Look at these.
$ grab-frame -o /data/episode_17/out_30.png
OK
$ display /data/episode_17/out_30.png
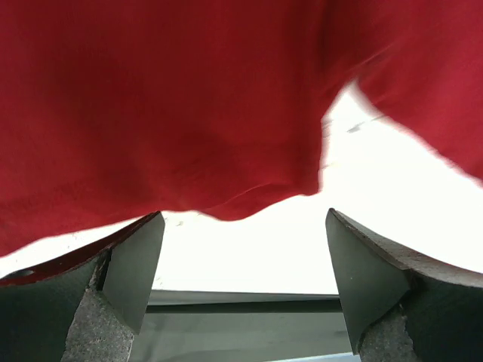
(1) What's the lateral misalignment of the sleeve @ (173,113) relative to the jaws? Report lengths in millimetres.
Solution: left by 28 mm
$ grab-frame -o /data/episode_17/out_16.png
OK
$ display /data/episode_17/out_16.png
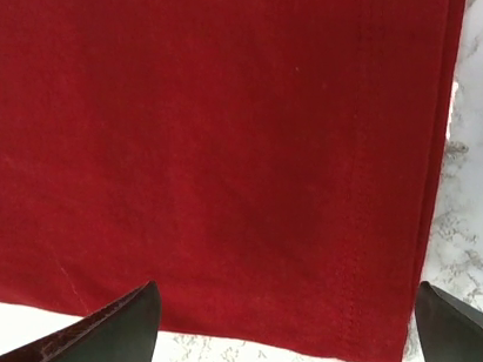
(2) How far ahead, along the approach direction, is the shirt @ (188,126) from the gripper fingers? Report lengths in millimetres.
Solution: approx. 47 mm
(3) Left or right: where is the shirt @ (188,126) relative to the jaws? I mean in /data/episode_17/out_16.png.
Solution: left
